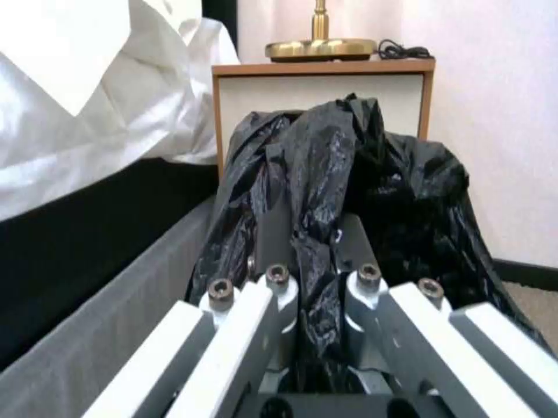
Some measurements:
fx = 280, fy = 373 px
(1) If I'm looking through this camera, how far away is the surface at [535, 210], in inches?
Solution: Approximately 28.0 in.
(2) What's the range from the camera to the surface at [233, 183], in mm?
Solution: Roughly 140 mm from the viewpoint.
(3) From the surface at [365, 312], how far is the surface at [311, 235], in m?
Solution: About 0.031 m apart.
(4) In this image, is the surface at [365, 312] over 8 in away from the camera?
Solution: no
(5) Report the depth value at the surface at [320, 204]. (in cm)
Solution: Maybe 11.4 cm.
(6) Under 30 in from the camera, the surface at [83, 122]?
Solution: yes
